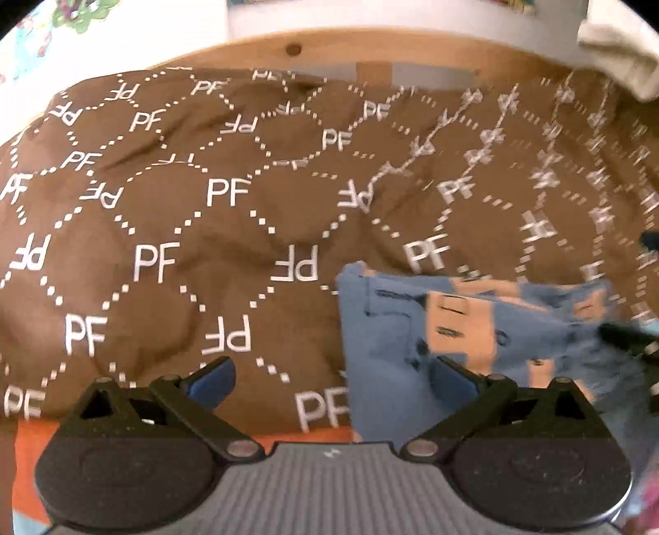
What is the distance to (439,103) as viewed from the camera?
1.076ft

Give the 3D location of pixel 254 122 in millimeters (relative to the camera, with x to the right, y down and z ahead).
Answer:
(-76, -157, 260)

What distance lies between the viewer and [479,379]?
101 mm

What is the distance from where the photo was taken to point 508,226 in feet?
0.683

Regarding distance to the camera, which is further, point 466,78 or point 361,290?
point 466,78

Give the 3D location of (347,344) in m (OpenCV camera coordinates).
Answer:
(0.008, 0.031, 0.154)

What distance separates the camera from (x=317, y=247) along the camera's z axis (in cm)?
21.4

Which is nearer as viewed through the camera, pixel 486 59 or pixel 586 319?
pixel 586 319

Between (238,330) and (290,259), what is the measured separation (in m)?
0.060

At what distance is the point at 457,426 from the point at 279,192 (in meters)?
0.196

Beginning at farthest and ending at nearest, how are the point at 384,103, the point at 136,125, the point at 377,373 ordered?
the point at 384,103
the point at 136,125
the point at 377,373

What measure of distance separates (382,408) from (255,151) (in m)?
0.229

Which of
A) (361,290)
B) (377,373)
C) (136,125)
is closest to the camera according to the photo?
(377,373)

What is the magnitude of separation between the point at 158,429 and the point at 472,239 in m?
0.222

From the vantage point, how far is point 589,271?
0.192m

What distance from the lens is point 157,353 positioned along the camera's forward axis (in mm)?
164

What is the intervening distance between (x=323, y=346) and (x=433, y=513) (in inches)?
5.59

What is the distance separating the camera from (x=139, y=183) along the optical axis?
7.46 inches

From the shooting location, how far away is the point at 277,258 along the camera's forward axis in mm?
207

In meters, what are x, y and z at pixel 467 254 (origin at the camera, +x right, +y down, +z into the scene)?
(0.098, -0.022, 0.208)

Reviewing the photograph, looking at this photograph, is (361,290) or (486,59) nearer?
(361,290)

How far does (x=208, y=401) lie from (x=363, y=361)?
0.247ft

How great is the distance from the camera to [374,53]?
0.318m
